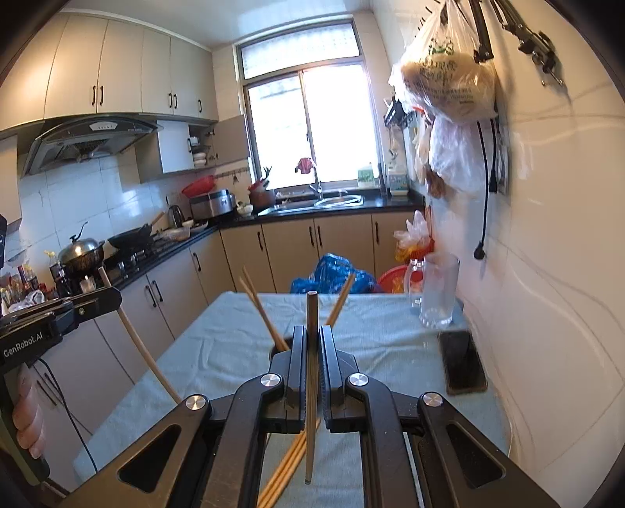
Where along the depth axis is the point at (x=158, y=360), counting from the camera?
About 47.5 cm.
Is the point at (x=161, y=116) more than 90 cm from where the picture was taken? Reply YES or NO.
YES.
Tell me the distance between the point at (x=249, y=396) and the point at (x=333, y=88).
About 226.3 cm.
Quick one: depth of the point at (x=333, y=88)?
About 164.1 cm.
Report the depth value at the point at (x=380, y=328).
About 50.9 cm.
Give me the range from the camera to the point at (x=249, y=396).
About 6.7 cm.
